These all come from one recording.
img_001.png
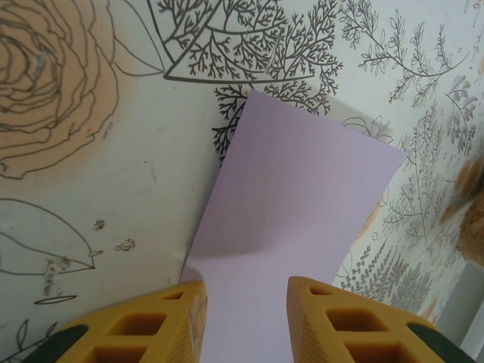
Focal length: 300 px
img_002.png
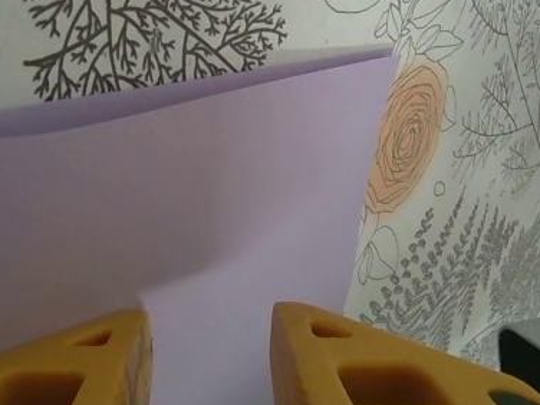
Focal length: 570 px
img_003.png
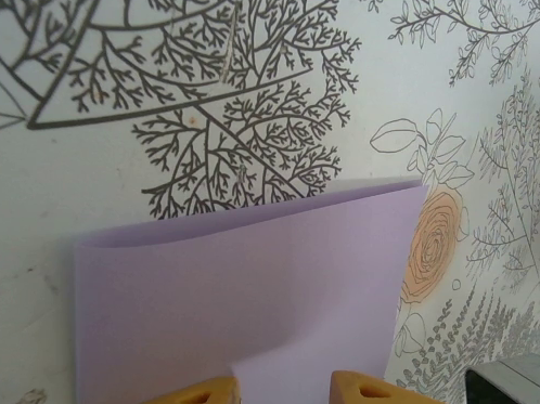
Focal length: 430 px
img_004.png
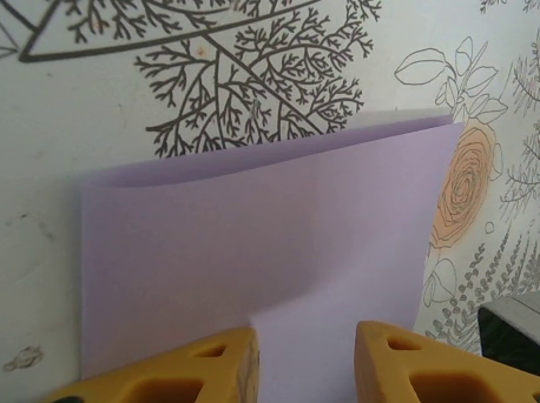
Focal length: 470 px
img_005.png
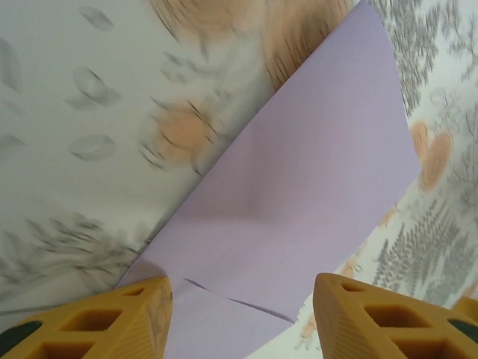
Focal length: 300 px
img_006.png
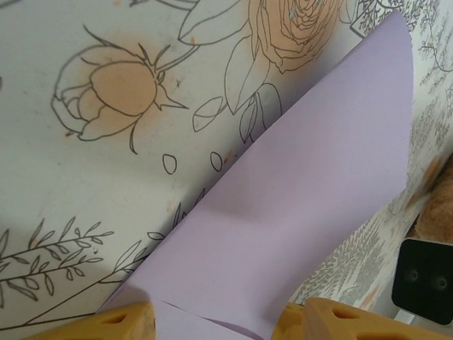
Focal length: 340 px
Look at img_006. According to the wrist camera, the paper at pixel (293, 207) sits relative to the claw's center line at 1.7 cm up.
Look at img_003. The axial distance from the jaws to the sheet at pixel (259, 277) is 0.6 cm.
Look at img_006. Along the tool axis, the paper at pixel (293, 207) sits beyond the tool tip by 3.3 cm.
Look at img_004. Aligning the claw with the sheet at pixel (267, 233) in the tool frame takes 0.7 cm to the left and 2.5 cm up.
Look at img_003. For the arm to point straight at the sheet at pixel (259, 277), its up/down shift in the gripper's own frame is 2.6 cm up.
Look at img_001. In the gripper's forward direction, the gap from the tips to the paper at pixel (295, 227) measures 2.5 cm.
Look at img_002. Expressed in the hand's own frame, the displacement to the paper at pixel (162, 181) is 0.7 cm to the left, 2.7 cm up and 0.4 cm forward.
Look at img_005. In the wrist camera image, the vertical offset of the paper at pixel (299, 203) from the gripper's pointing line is 1.6 cm up.
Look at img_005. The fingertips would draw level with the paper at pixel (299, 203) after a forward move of 2.8 cm.
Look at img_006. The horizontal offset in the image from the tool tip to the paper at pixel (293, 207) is 2.3 cm to the right.
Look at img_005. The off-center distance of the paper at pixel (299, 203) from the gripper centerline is 2.2 cm to the right.
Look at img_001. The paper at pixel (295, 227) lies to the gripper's right.
